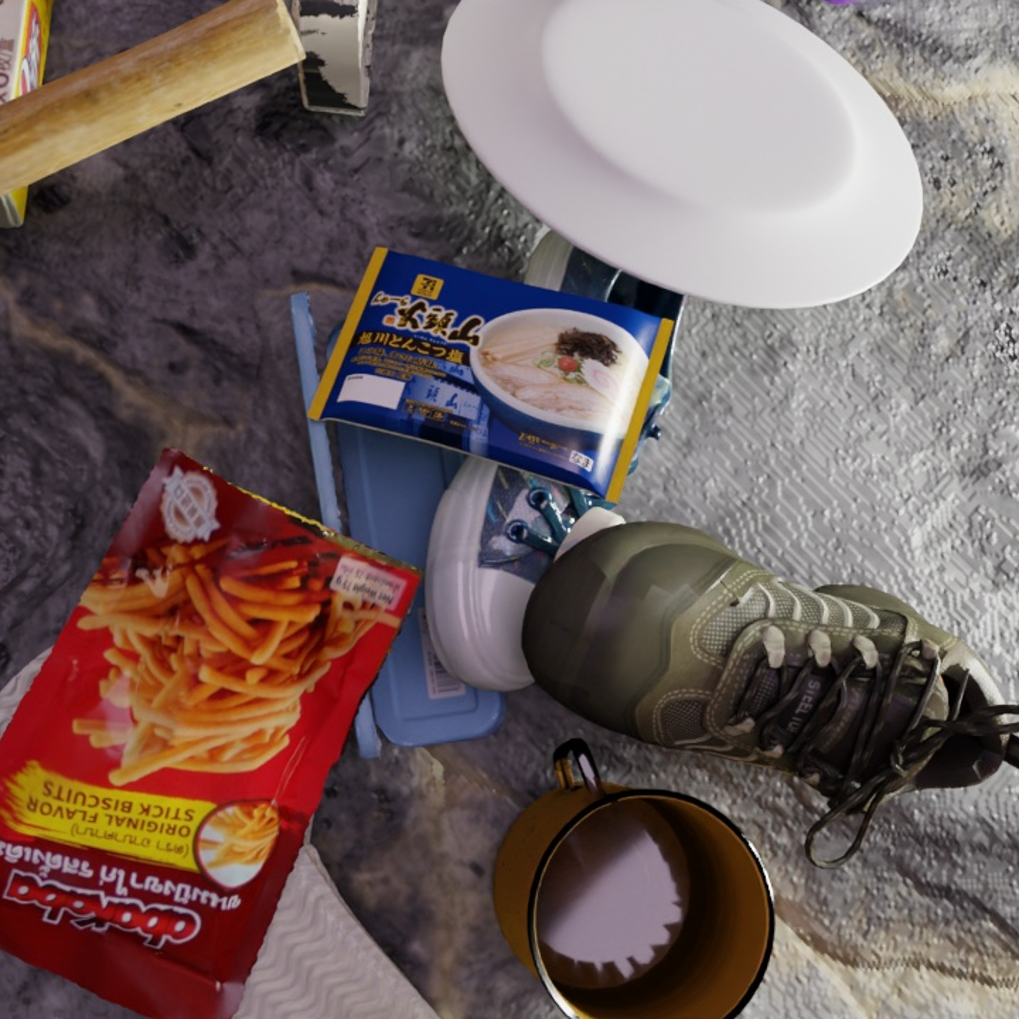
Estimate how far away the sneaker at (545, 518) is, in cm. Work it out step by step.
Opposite edges: (617, 269), (463, 684)
True span across the view ≈ 19.9 cm
Span in the image = √((617 − 463)² + (684 − 269)²) = 443 px
Focal length ≈ 1300 px
Distance = focal length × true span / span in the image = 1300 × 19.9 / 443 = 58.4 cm
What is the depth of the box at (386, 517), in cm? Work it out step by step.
Opposite edges: (301, 292), (375, 758)
True span across the view ≈ 21.3 cm
Span in the image = √((375 − 301)² + (758 − 292)²) = 472 px
Distance = focal length × true span / span in the image = 1300 × 21.3 / 472 = 58.7 cm
